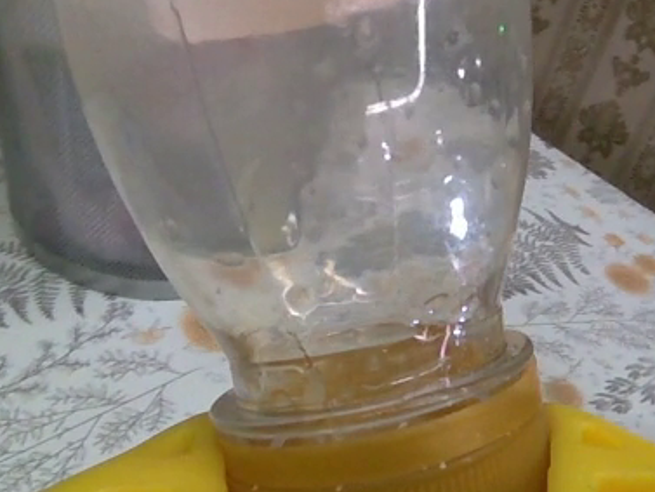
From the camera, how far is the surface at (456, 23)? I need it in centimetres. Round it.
The surface at (456, 23) has a depth from the camera of 7 centimetres.
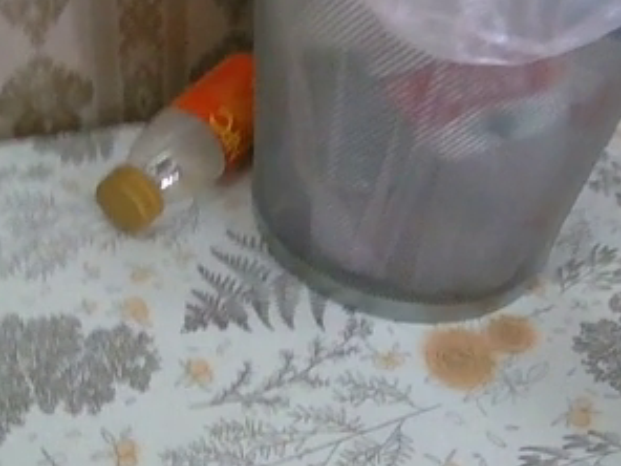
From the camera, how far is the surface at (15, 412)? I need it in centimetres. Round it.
The surface at (15, 412) has a depth from the camera of 43 centimetres.
